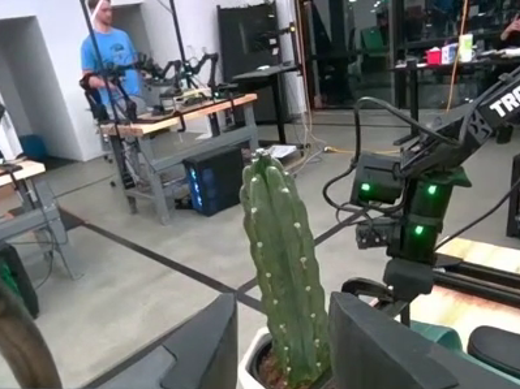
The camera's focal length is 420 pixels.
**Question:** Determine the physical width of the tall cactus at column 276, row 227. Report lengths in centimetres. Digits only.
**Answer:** 5.9

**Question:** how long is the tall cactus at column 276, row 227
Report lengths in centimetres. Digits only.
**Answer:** 24.9

